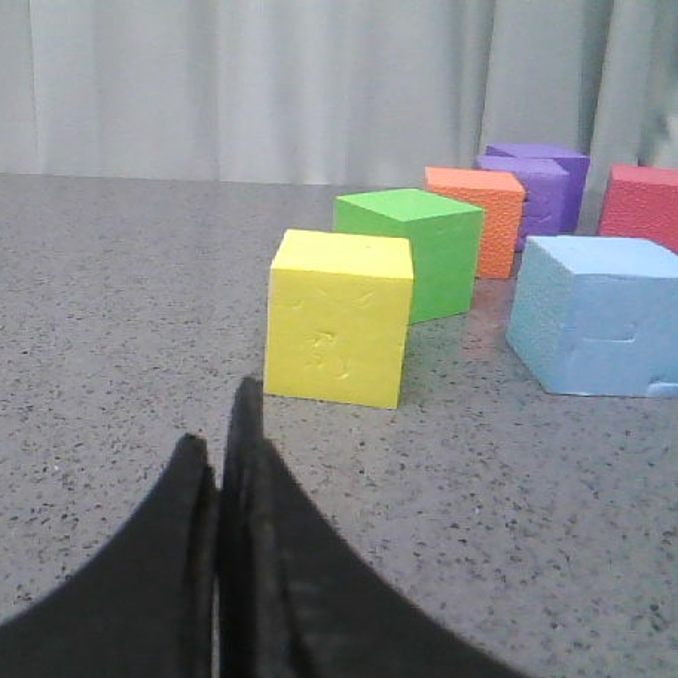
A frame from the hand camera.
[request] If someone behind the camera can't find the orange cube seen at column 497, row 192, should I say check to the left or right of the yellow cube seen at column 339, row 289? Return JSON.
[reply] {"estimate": "right"}
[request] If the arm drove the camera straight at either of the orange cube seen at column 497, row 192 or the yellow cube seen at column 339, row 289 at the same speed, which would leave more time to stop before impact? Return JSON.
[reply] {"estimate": "the orange cube"}
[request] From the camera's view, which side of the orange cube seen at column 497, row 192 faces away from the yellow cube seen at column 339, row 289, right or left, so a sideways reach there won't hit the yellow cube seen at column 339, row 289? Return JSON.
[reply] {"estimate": "right"}
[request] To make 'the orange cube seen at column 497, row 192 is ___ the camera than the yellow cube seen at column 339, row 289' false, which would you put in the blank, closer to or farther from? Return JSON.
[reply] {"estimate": "closer to"}
